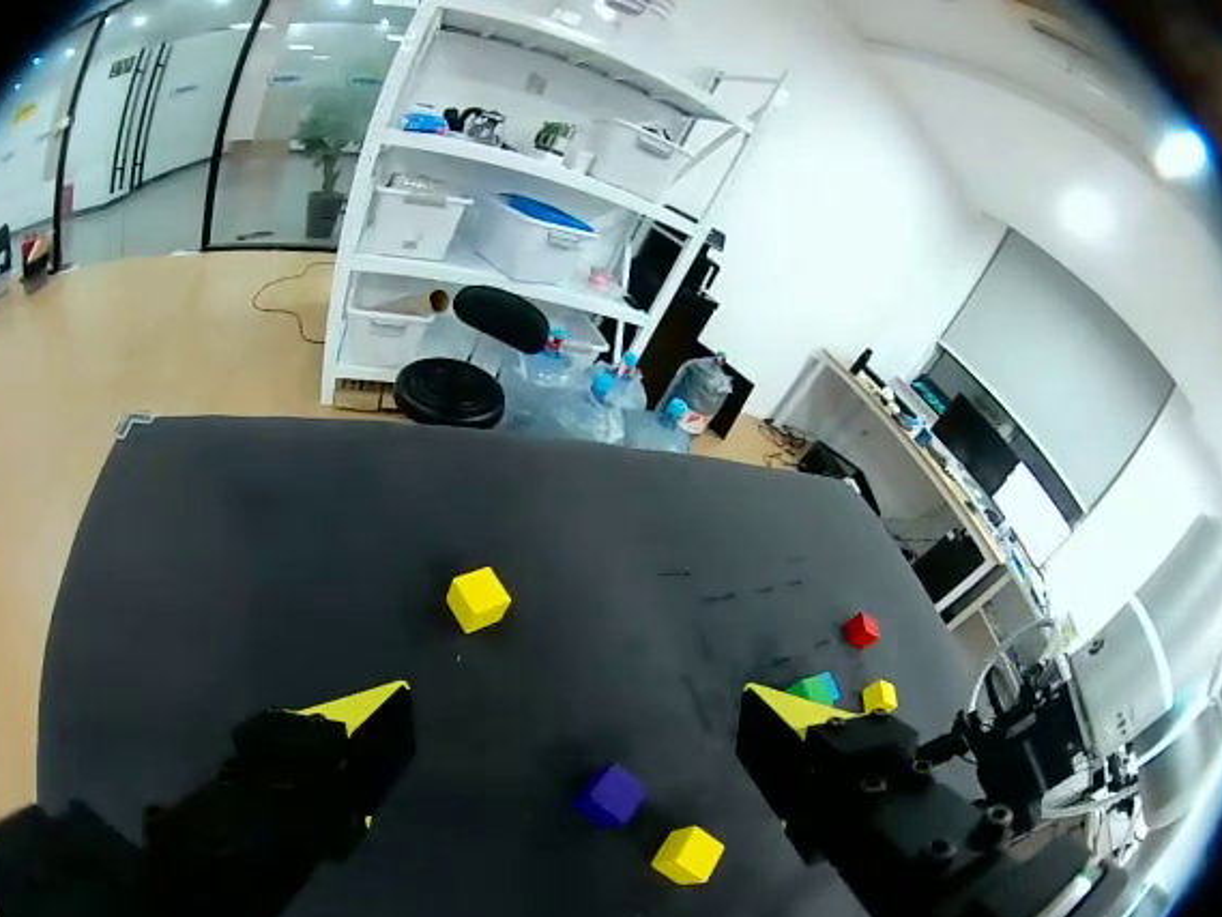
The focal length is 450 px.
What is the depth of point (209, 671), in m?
0.200
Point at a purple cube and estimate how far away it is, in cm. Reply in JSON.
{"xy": [613, 795], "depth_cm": 23.3}
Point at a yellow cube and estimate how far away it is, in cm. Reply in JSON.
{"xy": [479, 600], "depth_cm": 29.1}
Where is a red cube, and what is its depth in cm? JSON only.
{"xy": [862, 632], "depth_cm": 45.9}
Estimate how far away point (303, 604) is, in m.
0.262
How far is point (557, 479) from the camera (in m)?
0.450
